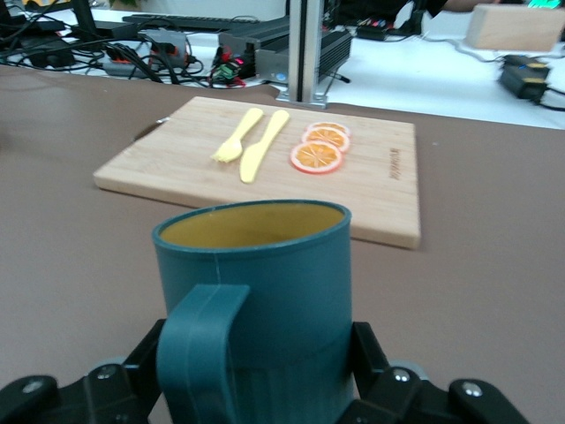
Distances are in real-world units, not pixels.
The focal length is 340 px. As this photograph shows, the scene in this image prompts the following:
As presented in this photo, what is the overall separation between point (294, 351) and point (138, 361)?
0.054 m

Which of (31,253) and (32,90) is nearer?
(31,253)

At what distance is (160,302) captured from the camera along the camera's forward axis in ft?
0.833

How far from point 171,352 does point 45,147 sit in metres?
0.456

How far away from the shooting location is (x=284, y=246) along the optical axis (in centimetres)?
10.6

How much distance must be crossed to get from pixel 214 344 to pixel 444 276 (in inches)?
9.44

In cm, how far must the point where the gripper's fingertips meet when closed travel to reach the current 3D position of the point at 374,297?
12.5

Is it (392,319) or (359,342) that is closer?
(359,342)

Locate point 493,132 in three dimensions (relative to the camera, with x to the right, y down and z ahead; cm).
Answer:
(30.1, -12.1, 49.2)

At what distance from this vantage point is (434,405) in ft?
0.336

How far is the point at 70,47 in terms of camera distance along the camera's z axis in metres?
0.732

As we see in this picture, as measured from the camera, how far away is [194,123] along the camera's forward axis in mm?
458

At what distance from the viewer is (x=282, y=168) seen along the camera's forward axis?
0.372m

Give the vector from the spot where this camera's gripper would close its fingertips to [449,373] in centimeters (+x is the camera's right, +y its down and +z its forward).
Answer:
(11.5, 3.8, 5.2)

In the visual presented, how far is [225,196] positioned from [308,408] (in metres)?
0.235

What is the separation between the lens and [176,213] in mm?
334

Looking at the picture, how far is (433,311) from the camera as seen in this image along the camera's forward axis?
0.827ft

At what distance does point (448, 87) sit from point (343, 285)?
0.686m

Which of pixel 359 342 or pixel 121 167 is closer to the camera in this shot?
pixel 359 342

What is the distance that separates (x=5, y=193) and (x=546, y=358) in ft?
1.631

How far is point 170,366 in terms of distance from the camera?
92 mm

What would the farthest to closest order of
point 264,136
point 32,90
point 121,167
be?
point 32,90
point 264,136
point 121,167

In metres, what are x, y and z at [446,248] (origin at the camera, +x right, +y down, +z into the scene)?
(0.143, 0.029, 0.303)

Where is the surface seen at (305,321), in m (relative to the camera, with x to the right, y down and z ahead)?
(0.007, 0.035, 0.114)

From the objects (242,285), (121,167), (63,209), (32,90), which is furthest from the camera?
(32,90)

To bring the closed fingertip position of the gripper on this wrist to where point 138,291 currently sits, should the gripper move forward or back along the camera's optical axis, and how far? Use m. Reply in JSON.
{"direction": "forward", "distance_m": 0.096}

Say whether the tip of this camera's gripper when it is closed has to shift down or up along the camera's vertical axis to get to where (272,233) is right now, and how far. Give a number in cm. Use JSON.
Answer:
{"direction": "up", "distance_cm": 5.4}
